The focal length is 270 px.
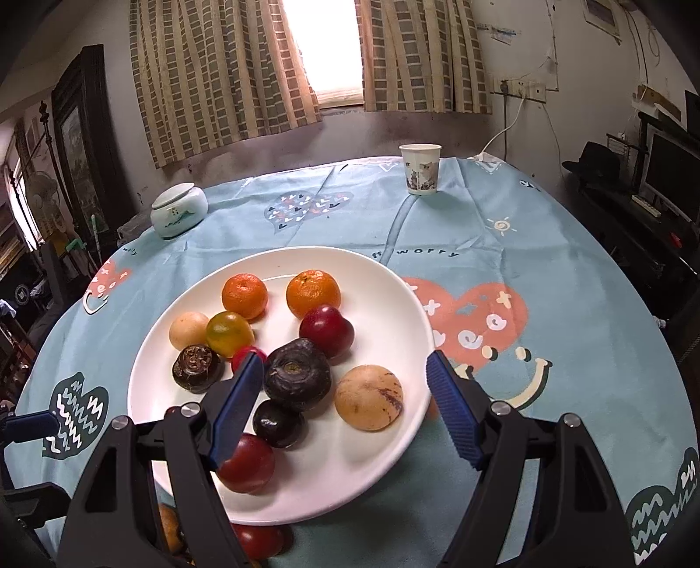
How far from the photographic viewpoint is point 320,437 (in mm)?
155

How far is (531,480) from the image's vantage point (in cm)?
10.2

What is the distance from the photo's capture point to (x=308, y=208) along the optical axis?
0.449 meters

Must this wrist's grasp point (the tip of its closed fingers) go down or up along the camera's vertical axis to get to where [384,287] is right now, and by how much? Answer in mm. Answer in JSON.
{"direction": "up", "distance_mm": 35}

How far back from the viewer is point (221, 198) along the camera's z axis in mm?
581

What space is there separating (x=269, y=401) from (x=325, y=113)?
1.078 metres

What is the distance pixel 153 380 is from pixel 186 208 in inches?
15.45

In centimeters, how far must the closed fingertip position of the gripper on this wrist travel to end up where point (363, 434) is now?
6.1

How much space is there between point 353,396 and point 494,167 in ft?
1.822

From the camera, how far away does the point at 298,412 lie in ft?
0.499

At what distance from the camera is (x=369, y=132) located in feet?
3.100

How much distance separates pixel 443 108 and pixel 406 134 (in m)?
0.246

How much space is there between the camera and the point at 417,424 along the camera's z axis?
4.99 inches

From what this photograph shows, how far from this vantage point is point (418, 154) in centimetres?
38.4

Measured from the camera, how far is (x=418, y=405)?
0.136 meters

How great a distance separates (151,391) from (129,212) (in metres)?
1.672

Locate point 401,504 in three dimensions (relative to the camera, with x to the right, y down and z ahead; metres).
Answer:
(0.033, 0.129, 0.116)

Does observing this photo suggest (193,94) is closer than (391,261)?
No

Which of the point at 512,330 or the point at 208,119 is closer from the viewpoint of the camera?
the point at 512,330

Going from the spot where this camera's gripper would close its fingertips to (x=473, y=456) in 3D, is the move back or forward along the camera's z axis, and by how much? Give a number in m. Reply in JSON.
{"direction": "back", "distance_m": 0.068}

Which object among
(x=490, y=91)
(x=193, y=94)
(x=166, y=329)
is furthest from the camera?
(x=193, y=94)

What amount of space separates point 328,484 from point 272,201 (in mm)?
492

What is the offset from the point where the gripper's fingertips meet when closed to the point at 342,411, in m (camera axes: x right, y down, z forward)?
(-0.003, 0.037, 0.016)

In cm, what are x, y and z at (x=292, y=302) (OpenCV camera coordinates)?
(-4.5, 1.4, 22.1)

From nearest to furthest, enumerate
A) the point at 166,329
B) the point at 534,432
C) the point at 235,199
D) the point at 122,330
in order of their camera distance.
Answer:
the point at 534,432
the point at 166,329
the point at 122,330
the point at 235,199

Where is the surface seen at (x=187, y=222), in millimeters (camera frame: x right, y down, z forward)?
(-325, -129, 472)

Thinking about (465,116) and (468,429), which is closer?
(468,429)
